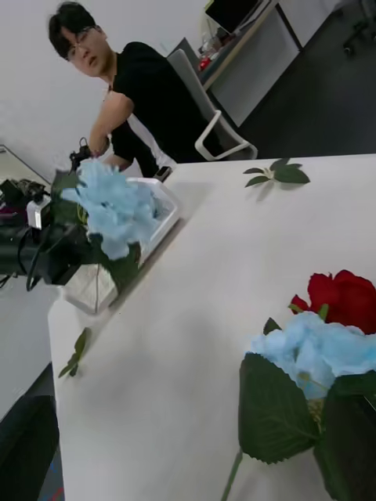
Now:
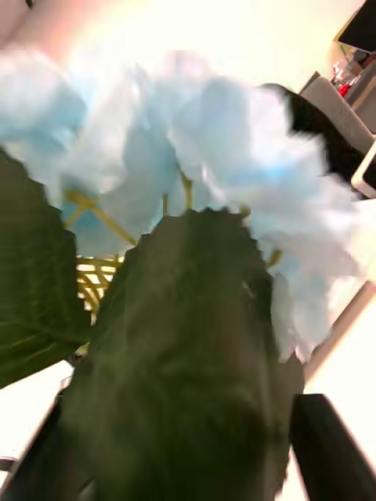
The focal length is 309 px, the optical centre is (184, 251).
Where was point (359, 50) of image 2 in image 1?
[221, 28]
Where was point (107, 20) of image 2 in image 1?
out of view
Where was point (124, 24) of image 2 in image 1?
out of view
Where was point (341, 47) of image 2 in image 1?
[208, 20]
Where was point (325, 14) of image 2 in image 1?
out of view
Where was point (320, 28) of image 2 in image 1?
out of view
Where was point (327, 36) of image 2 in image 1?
[198, 3]
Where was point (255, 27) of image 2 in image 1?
out of view
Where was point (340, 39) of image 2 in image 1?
[207, 12]
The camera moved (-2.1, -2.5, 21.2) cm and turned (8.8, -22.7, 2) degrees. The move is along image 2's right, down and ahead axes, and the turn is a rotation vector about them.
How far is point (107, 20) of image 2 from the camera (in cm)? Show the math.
In image 1: out of view, so can't triangulate
Depth ≈ 216.2 cm
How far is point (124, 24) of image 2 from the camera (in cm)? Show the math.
In image 1: out of view, so can't triangulate
Depth ≈ 215.1 cm
